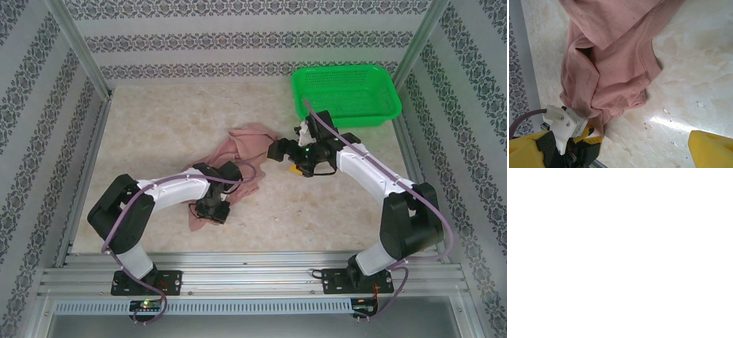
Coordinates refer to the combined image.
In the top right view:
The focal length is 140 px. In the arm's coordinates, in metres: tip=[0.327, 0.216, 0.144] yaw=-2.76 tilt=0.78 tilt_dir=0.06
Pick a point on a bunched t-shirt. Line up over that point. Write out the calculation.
Bunched t-shirt: pixel (611, 70)
Going straight down, the gripper lands at: (687, 95)
Error right in the picture ≈ -0.111 m
Error up in the picture ≈ 0.029 m
Picture right, in the arm's axes = (cos(yaw), sin(yaw)) = (cos(-2.76), sin(-2.76)) = (-0.928, -0.372)
Picture up, in the arm's axes = (-sin(yaw), cos(yaw)) = (0.372, -0.928)
Move = error right · picture right + error up · picture up = -0.111 · (-0.928, -0.372) + 0.029 · (0.372, -0.928) = (0.114, 0.014) m
Target = tip + move = (0.327, 0.216) + (0.114, 0.014) = (0.441, 0.230) m
Distance to move = √(0.114² + 0.014²) = 0.115 m
Lined up before moving (within 0.02 m)? 0.115 ≥ 0.02, so no
